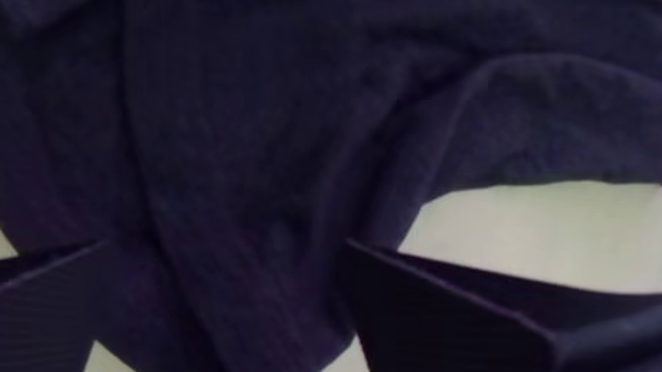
Between the spot at (x=542, y=227) and the spot at (x=90, y=144), the one lying at greater depth is the spot at (x=542, y=227).
From the viewpoint of this photo, the spot at (x=86, y=50) is 0.139 meters away.
The distance between the lens and the spot at (x=627, y=59) is 0.282 meters.
The distance separating the spot at (x=53, y=221) and the spot at (x=440, y=166) is roughly 0.158 meters.
In this image, the depth of the spot at (x=53, y=221) is roughly 0.144 meters.
Of the spot at (x=440, y=166) and the spot at (x=12, y=154), the more remote from the camera is the spot at (x=440, y=166).
